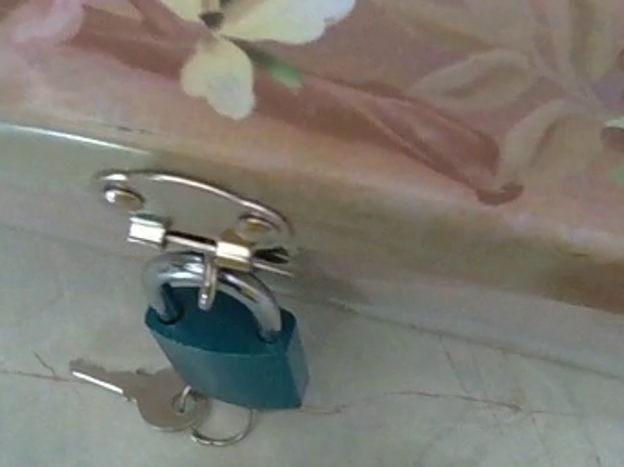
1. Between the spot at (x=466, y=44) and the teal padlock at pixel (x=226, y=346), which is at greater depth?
the teal padlock at pixel (x=226, y=346)
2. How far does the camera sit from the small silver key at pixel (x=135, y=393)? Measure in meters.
0.149 metres
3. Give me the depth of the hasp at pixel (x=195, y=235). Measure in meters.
0.090 metres
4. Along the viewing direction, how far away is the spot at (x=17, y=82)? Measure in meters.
0.074 metres
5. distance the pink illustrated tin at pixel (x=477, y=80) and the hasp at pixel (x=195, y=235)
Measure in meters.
0.039 metres
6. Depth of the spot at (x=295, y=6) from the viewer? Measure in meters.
0.076 metres
